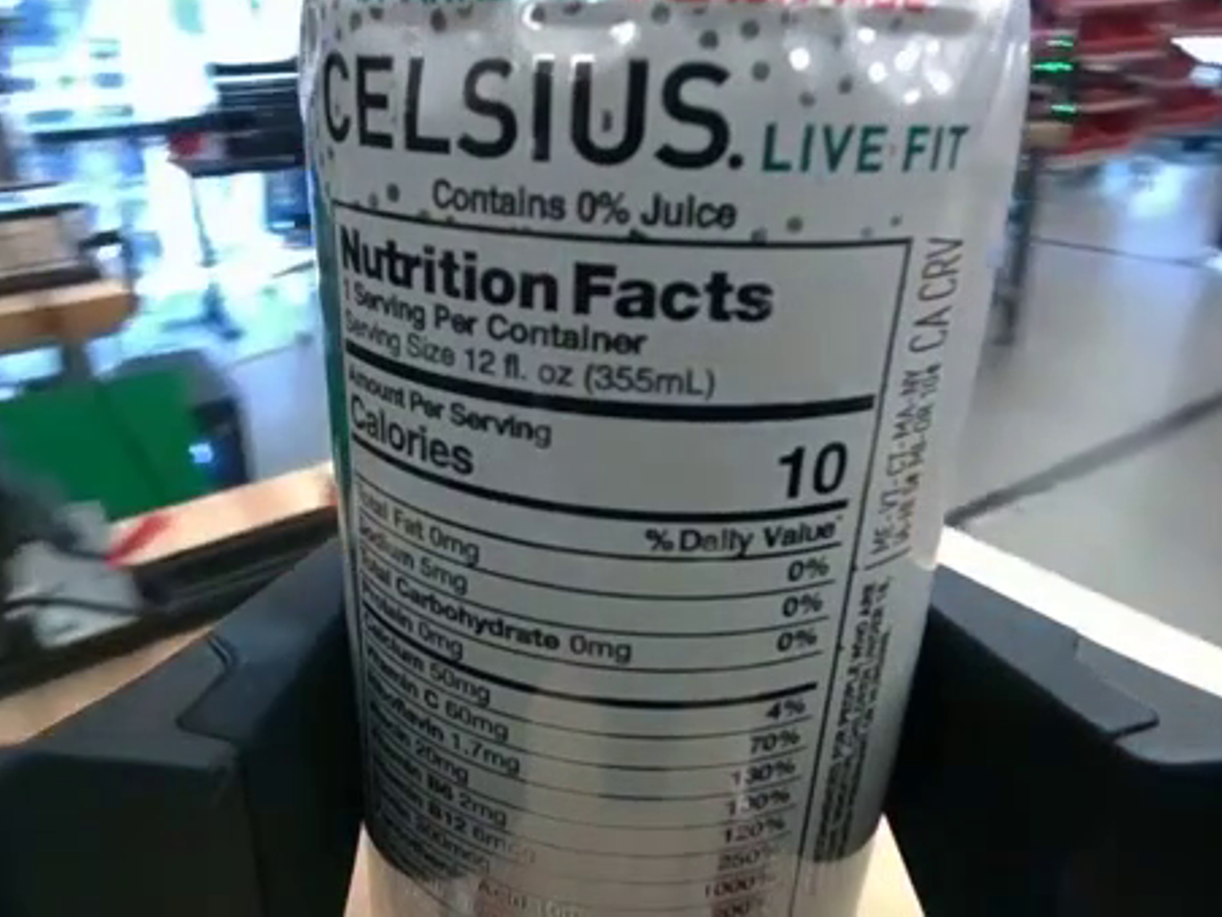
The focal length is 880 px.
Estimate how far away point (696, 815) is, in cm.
6.8
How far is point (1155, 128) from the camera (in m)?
3.659
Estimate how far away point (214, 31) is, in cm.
373.8
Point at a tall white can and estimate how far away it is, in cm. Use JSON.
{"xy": [666, 144], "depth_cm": 5.2}
